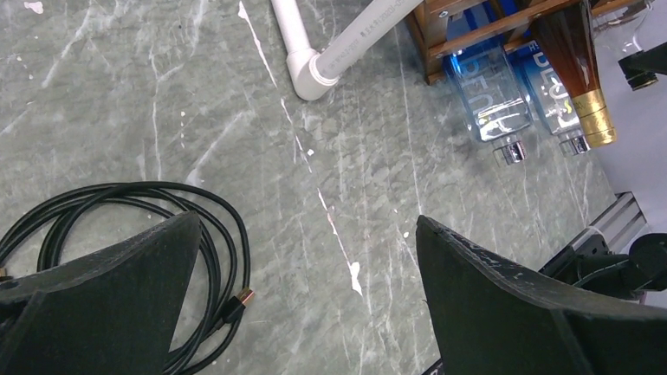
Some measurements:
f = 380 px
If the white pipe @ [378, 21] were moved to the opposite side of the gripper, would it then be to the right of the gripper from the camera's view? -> No
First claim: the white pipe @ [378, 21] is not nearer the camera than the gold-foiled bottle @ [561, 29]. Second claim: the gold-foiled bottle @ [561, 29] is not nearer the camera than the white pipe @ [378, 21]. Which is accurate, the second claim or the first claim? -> The second claim
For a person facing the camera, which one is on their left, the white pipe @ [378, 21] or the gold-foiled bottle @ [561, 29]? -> The gold-foiled bottle
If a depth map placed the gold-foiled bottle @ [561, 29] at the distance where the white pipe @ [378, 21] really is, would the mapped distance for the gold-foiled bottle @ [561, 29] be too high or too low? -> Too low
